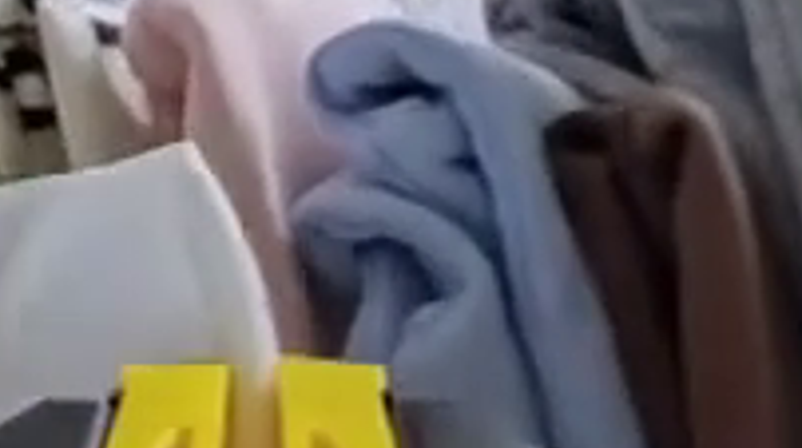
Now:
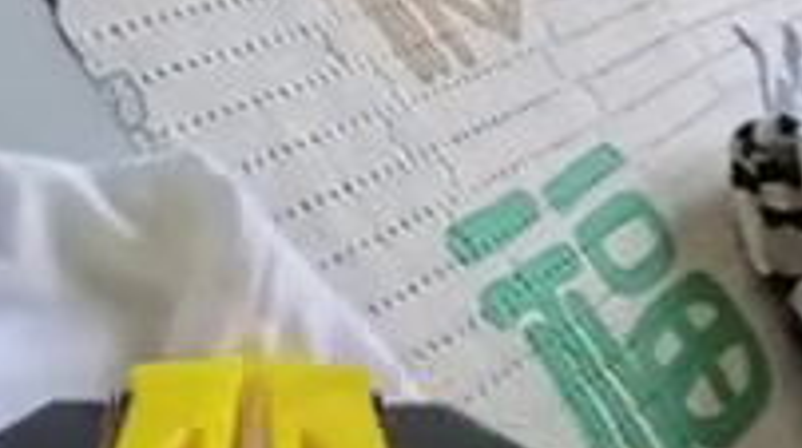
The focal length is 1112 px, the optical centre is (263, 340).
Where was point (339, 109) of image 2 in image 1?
out of view
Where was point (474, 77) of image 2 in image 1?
out of view
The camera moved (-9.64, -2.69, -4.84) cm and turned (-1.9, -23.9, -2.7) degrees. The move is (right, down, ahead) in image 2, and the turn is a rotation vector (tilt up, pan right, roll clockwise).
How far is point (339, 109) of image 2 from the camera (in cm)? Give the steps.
Match in image 1: out of view, so can't triangulate
Depth by eye ~ 25.7 cm
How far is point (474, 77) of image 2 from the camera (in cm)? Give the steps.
Match in image 1: out of view, so can't triangulate
Depth by eye ~ 28.7 cm
